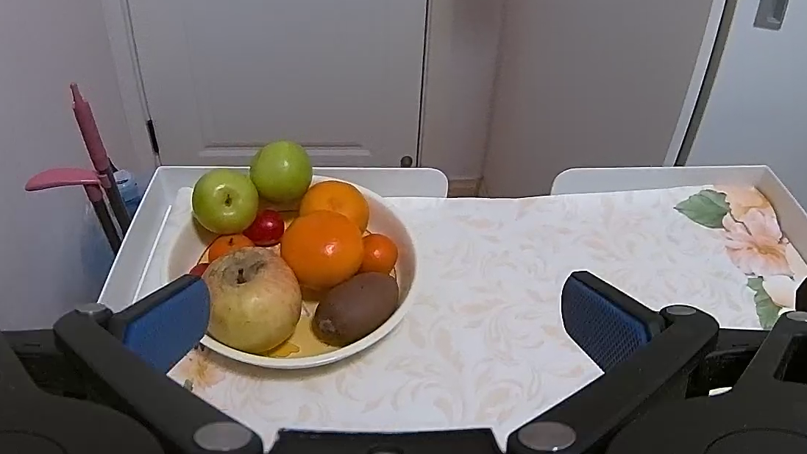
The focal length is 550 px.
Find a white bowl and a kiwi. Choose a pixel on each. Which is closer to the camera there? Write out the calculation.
White bowl: pixel (190, 243), depth ~ 42.6 cm
Kiwi: pixel (357, 306), depth ~ 36.1 cm
Comparison: 36.1 < 42.6
Closer to the camera: kiwi
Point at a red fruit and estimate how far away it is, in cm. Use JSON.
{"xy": [260, 229], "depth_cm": 44.3}
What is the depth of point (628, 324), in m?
0.105
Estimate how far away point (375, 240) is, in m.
0.423
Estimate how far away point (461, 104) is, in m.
1.463
